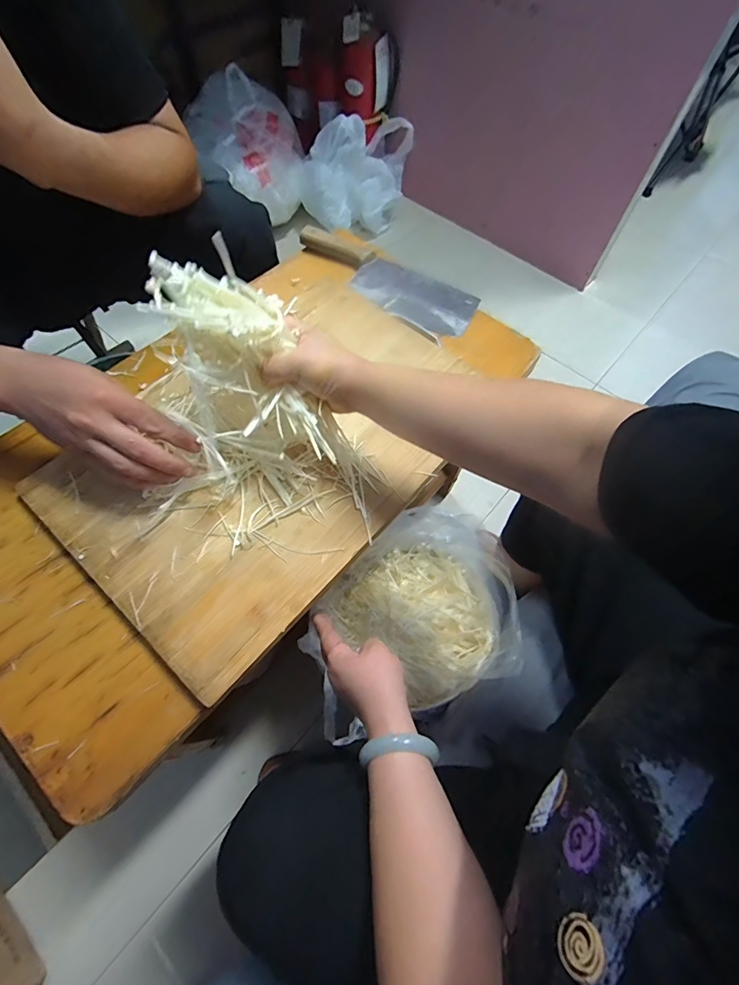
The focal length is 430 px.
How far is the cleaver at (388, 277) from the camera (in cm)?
64.1
